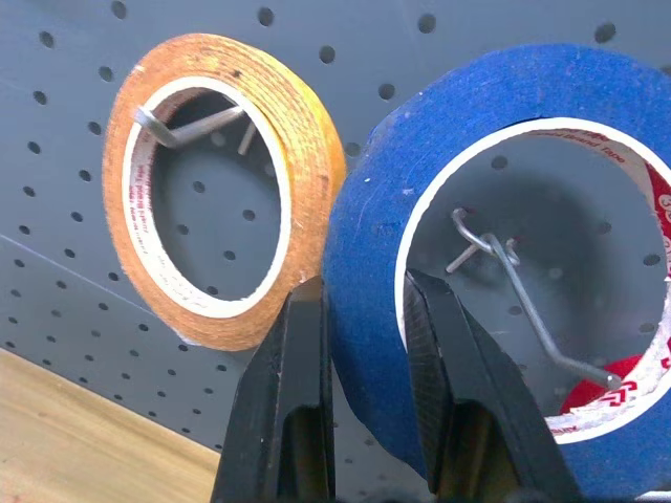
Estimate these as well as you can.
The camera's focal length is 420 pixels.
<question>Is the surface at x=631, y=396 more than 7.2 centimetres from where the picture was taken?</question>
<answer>yes</answer>
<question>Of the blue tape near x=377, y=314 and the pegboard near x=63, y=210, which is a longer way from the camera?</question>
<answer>the pegboard</answer>
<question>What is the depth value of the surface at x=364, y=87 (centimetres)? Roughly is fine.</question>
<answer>around 14 centimetres</answer>
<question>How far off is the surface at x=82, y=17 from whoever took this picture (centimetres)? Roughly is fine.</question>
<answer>around 15 centimetres</answer>
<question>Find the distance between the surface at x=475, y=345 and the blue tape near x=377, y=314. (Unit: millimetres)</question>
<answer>around 24 millimetres</answer>
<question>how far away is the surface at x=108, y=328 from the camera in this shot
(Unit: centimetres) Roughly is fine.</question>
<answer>around 23 centimetres</answer>
